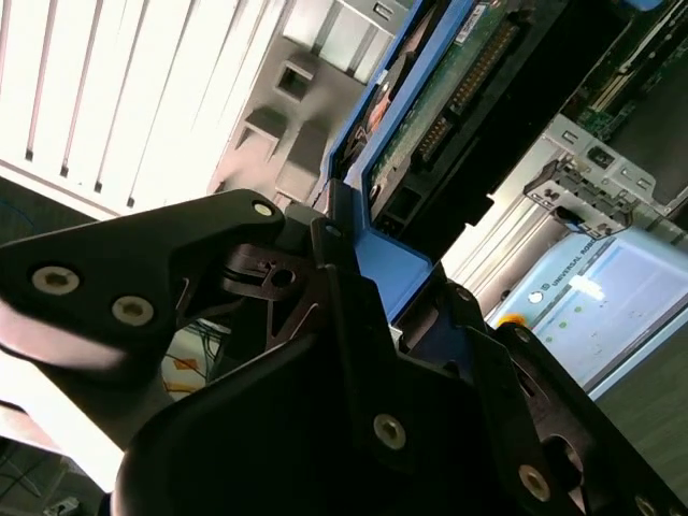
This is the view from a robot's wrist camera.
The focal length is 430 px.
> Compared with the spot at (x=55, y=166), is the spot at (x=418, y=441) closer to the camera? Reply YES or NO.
YES
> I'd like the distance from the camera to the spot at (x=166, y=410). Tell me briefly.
I'd estimate 6.1 cm.
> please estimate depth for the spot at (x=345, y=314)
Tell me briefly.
8.4 cm, roughly.
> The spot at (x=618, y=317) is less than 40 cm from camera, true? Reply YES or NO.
NO
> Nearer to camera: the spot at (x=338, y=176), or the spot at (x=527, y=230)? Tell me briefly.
That's the spot at (x=338, y=176).
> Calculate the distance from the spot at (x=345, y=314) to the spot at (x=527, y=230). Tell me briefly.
I get 48.1 cm.
